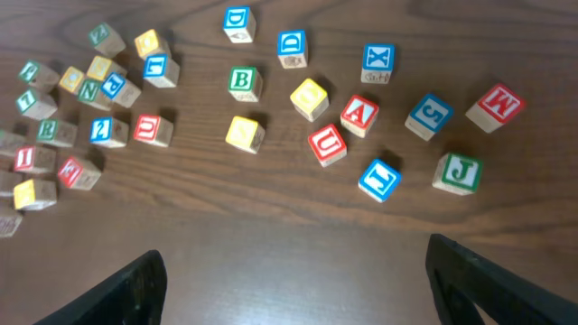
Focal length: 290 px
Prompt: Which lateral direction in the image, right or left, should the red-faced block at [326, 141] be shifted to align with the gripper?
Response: left

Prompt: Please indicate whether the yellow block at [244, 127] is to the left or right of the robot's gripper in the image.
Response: left

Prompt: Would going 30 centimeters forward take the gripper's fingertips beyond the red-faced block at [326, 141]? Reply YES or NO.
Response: YES.

